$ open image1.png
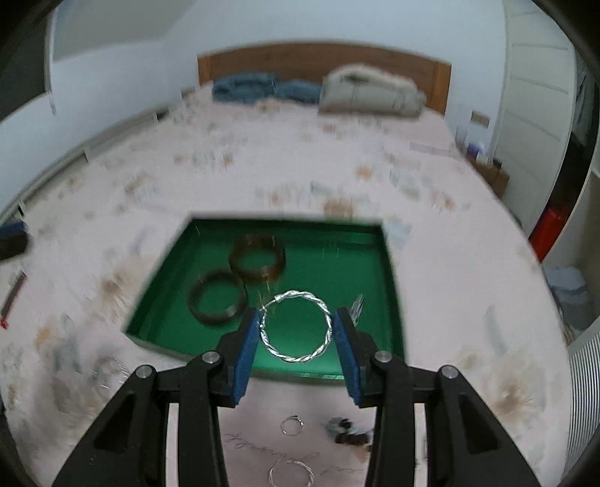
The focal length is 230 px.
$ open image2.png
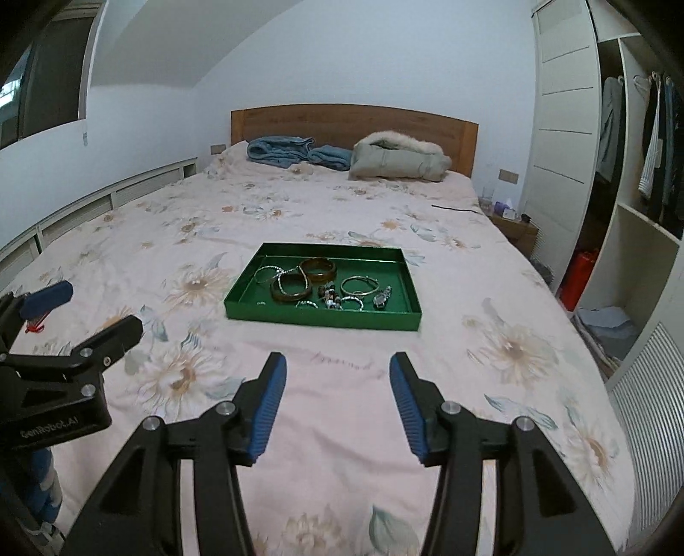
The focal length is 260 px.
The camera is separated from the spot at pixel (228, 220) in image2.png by 74.9 centimetres.
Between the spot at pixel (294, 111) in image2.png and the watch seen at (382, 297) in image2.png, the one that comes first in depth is the watch seen at (382, 297) in image2.png.
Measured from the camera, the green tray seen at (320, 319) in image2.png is 37.5 centimetres away.
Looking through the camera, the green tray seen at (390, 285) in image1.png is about 25.2 centimetres away.
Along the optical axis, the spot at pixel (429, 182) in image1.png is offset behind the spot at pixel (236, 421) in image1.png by 34.3 centimetres.
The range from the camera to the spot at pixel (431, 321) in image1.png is 23.5 centimetres.
